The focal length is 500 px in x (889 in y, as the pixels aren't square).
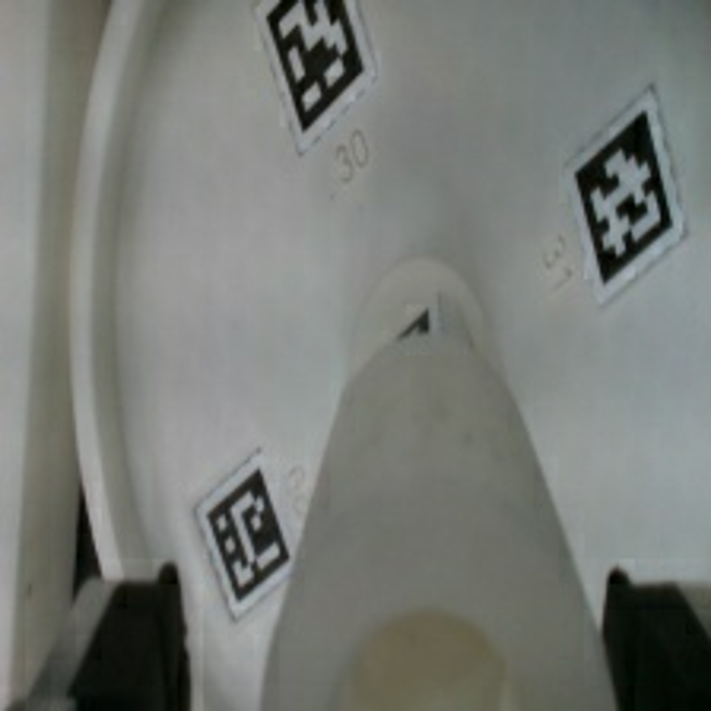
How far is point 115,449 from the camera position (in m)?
0.153

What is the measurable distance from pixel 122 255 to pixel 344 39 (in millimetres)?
75

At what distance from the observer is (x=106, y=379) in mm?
150

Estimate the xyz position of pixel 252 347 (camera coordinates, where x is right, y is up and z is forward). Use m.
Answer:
(-0.033, 0.000, 0.153)

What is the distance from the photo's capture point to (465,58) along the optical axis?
13.7cm

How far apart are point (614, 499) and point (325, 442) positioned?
0.287 ft

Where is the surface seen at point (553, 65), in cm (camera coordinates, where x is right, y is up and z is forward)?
(5.2, 4.3, 13.6)

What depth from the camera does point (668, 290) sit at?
0.141m

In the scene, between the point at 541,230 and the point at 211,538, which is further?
the point at 211,538

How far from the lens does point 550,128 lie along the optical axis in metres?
0.138

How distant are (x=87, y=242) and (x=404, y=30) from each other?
94 millimetres

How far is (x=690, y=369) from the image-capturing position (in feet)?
0.471

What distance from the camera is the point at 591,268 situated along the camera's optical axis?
14.2 centimetres

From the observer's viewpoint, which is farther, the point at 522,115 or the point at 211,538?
the point at 211,538

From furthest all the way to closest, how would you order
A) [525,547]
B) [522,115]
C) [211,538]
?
[211,538], [522,115], [525,547]

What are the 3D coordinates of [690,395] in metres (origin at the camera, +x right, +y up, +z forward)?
(0.095, -0.007, 0.145)

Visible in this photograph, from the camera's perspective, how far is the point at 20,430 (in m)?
0.135

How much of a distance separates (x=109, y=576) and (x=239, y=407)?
48 millimetres

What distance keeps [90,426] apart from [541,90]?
138 mm

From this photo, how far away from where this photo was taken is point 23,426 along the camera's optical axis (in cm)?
13.5

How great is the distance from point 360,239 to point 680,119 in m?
0.088

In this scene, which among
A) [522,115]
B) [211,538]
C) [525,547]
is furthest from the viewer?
[211,538]
